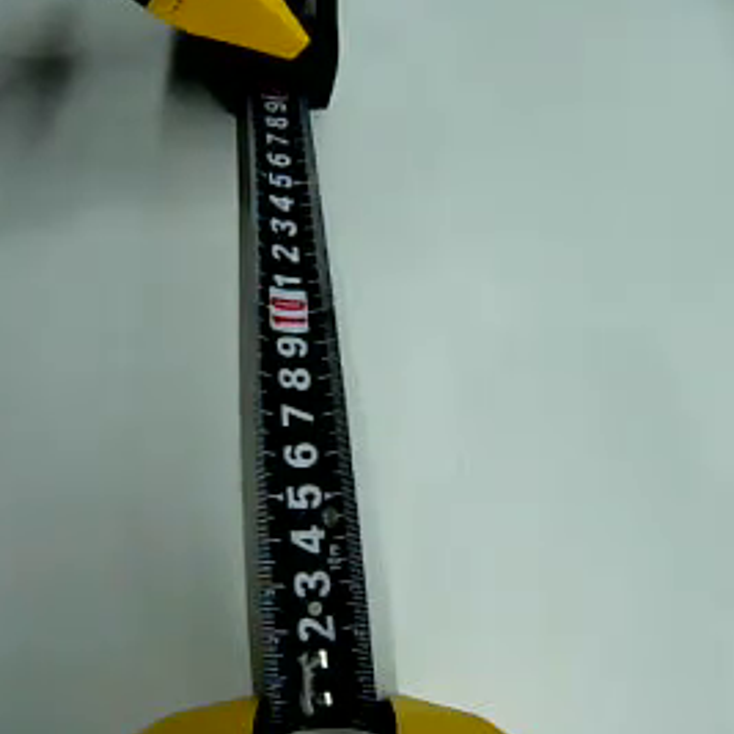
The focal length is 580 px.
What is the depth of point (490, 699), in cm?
12.5
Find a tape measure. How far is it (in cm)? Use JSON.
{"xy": [309, 597], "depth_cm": 11.6}
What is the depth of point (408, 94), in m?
0.203
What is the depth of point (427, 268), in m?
0.171
